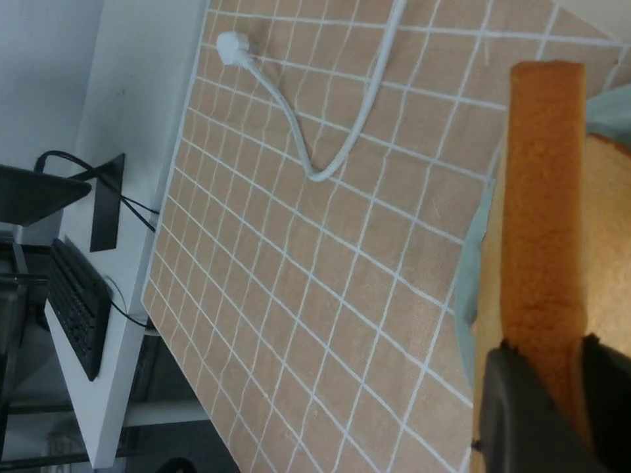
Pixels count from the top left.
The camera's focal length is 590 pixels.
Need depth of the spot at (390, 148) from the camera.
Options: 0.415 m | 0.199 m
0.415 m
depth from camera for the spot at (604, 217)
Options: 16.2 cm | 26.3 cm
26.3 cm
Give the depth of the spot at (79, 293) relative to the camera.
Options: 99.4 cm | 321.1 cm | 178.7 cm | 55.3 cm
99.4 cm
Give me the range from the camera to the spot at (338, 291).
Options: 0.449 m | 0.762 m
0.449 m
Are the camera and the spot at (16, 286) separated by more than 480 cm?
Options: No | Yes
No
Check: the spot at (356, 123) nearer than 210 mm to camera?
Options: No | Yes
No
